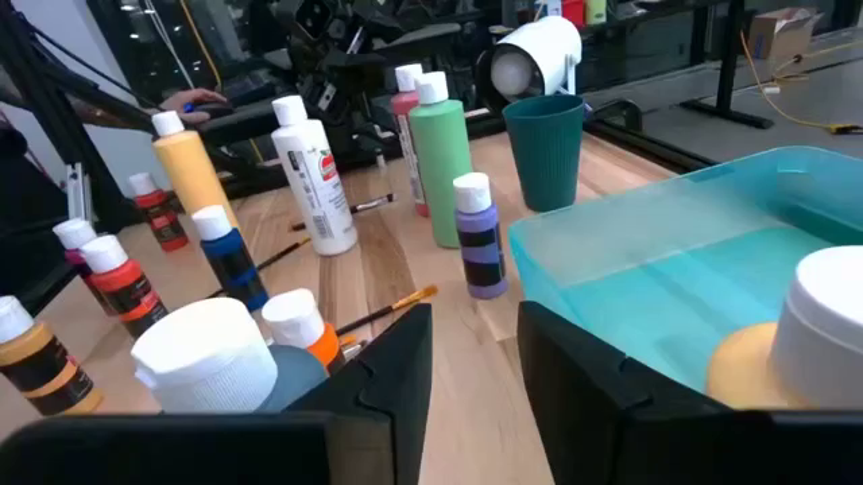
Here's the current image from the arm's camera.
Based on the image, should the gripper go left or right to retreat from the white cap at x=205, y=364?
=> Right.
In this gripper-camera shot, is the blue paint bottle at x=223, y=244 positioned more than 0.61 m from the fingertips, measured point to point? (Y/N)
=> N.
The direction from the lilac-blue bottle at x=478, y=227 to the white cap at x=205, y=364 in the image: down or up?
=> Down.
What horizontal direction, left or right, takes the white cap at x=205, y=364 to the lilac-blue bottle at x=478, y=227 in this picture?
=> Right.
which direction in depth does the white cap at x=205, y=364 travel to get to the blue paint bottle at x=223, y=244: farther from the camera or closer to it?
=> Farther.
